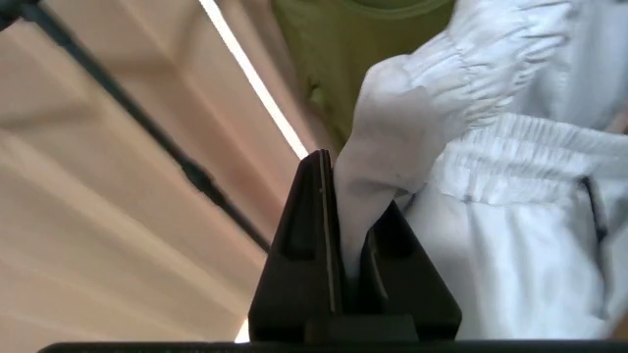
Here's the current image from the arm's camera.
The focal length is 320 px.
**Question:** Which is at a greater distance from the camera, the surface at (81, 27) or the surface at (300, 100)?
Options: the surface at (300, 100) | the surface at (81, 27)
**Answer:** the surface at (300, 100)

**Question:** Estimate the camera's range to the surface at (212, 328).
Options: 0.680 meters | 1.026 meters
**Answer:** 1.026 meters

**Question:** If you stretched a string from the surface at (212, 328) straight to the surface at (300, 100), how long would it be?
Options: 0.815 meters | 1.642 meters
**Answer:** 0.815 meters

